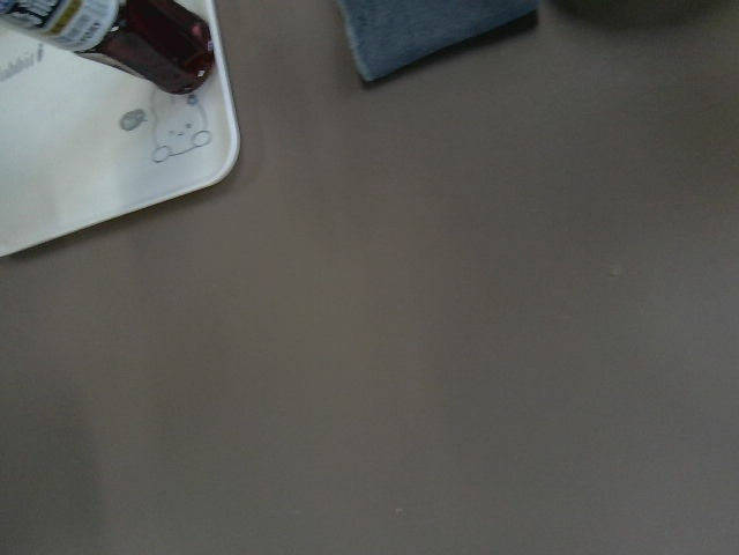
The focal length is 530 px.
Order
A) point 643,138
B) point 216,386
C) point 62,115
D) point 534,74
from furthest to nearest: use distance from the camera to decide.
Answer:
point 62,115 → point 216,386 → point 534,74 → point 643,138

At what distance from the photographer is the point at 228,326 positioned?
0.442 meters

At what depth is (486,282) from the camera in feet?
1.188

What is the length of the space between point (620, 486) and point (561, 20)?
0.970 feet

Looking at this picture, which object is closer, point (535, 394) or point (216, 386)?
point (535, 394)

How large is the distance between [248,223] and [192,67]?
0.127 meters

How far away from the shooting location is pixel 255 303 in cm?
43.1

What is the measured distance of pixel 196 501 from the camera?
461 millimetres

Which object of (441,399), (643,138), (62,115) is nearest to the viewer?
(643,138)

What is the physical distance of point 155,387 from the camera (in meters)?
0.473

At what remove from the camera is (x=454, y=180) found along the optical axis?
0.368m

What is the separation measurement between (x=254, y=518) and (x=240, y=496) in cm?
2.1

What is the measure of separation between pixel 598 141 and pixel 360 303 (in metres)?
0.193

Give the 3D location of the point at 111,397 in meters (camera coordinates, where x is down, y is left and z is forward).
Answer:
(0.112, 0.240, 0.493)

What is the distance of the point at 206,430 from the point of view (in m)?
0.455

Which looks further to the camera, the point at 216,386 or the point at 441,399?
the point at 216,386

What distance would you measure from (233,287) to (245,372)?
0.071m

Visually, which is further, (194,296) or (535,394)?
(194,296)

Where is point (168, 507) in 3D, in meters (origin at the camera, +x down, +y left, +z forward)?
(0.205, 0.180, 0.474)

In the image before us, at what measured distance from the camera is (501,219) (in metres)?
0.357

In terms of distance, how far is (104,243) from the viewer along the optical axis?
48.8cm

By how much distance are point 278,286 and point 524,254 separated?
0.189 m

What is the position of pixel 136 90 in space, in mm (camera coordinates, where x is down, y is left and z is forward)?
(-161, 204, 464)
